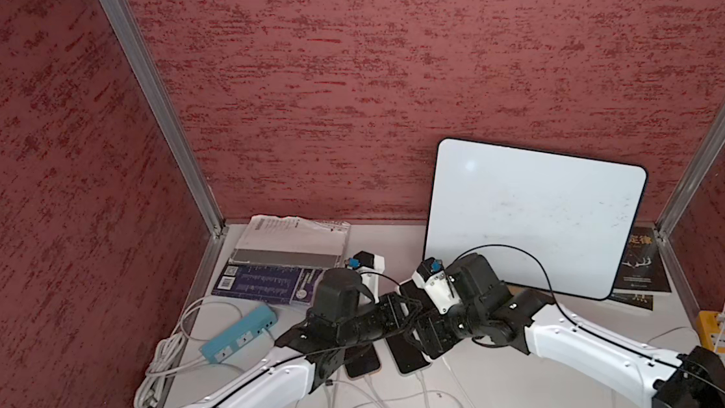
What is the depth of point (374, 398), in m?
0.932
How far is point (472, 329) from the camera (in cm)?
73.2
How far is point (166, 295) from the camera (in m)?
1.051
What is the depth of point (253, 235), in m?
1.175
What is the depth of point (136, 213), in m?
0.933
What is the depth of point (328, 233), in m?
1.179
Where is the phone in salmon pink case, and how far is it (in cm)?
(358, 366), 96.4 cm
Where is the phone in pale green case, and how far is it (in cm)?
(414, 358), 82.2 cm
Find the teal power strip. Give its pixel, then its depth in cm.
(215, 351), 95.1 cm
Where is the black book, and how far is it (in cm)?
(641, 267), 111.8 cm
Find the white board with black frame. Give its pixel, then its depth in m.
(560, 223), 0.970 m
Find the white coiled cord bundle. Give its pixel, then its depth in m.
(170, 354), 0.990 m
